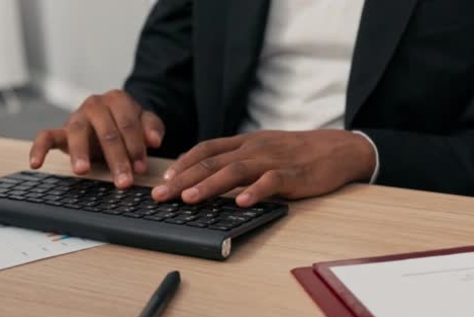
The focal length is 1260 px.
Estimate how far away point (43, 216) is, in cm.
96.6
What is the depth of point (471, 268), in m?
0.890
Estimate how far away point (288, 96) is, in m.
1.382
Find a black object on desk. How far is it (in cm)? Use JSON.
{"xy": [108, 214], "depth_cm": 96.3}
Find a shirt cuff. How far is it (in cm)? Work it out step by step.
Position in the image: (377, 156)
Endpoints: (364, 133), (375, 182)
Size in pixels = √((375 − 364)² + (182 − 133)²) = 50 px
Actual size ≈ 4.5 cm
Distance from the camera = focal length × actual size / size in pixels = 1260 × 4.5 / 50 = 113.4 cm
